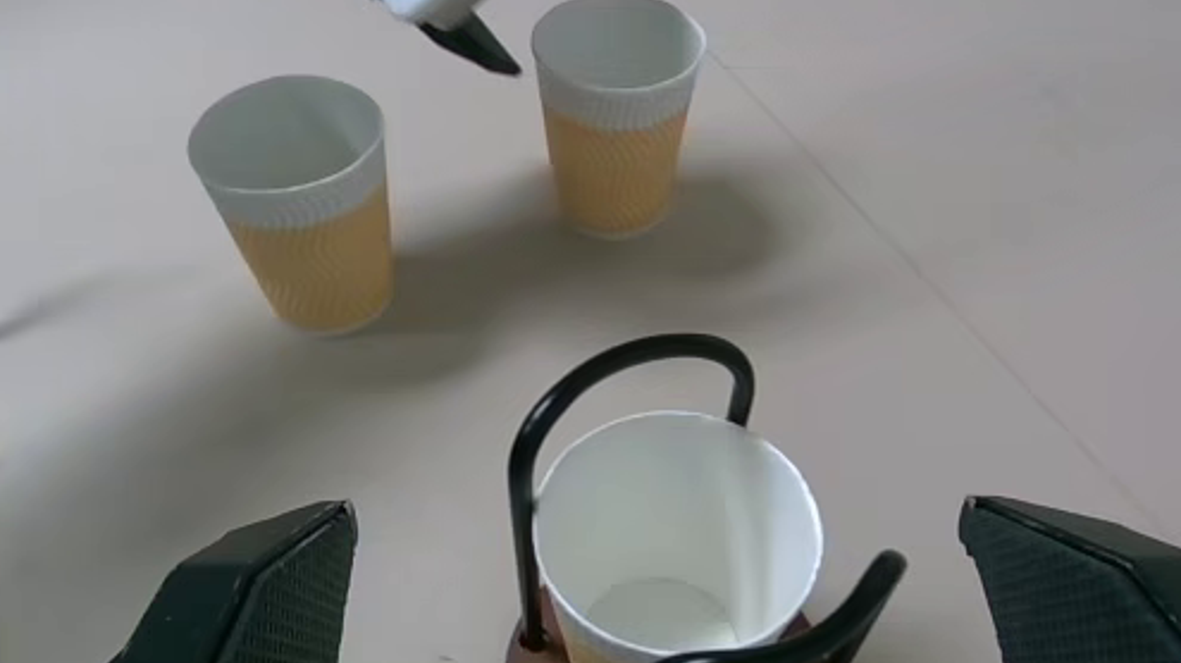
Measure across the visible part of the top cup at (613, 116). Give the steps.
Physical size: about 5.8 cm
Edges: (545, 116), (685, 116)
Size in pixels = 685 - 545 = 140 px
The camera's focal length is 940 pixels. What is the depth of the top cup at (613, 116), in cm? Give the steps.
Depth = focal length * physical size / size in pixels = 940 * 5.8 / 140 = 38.9 cm
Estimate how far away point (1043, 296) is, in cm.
41.1
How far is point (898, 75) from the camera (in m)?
0.51
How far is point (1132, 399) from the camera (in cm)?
37.8
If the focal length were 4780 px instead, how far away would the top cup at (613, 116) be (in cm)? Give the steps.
Depth = focal length * physical size / size in pixels = 4780 * 5.8 / 140 = 198.0 cm
